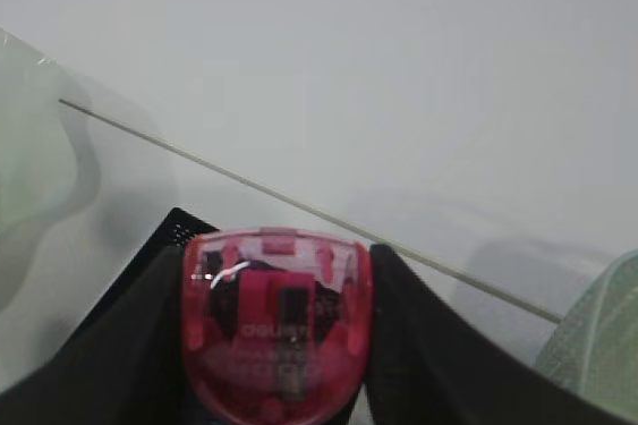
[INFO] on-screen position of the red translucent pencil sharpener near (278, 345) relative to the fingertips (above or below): below
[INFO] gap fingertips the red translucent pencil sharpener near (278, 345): 0.8 inches
